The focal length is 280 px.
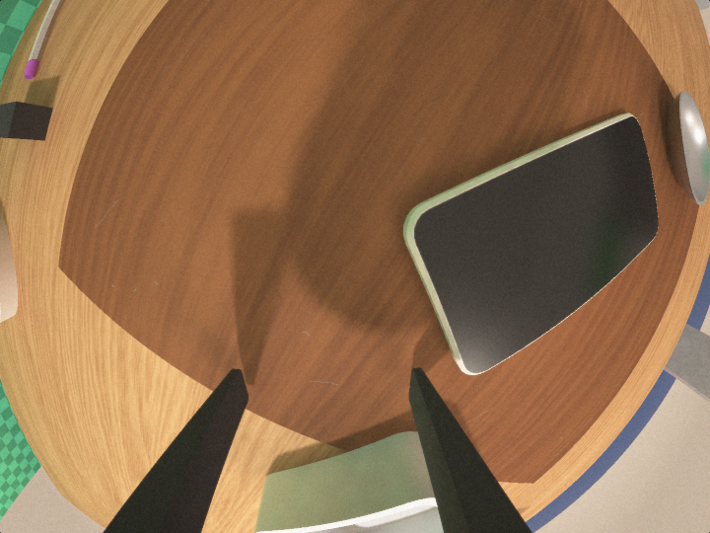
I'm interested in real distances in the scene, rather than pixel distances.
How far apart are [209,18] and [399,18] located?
0.248ft

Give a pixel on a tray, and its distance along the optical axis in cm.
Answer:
(354,493), 9.2 cm

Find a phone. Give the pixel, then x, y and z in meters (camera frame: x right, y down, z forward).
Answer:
(533, 239), at (0.066, -0.010, 0.087)

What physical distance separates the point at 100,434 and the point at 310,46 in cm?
28.1

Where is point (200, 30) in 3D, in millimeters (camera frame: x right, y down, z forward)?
(-61, -94, 68)

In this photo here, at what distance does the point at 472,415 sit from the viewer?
11.6 cm

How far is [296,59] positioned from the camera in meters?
0.076

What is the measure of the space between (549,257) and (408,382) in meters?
0.077

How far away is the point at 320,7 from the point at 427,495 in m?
0.191

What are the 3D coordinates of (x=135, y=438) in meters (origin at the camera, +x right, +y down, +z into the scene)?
(-0.148, 0.116, 0.118)

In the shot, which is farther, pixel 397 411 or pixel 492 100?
pixel 397 411

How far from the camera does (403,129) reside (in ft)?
0.276

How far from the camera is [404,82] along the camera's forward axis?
8.0cm

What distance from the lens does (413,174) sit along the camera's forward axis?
88mm

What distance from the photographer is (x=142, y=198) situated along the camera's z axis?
0.084m

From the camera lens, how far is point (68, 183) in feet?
0.259

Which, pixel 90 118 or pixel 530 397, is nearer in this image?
pixel 90 118

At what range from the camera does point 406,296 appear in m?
0.098
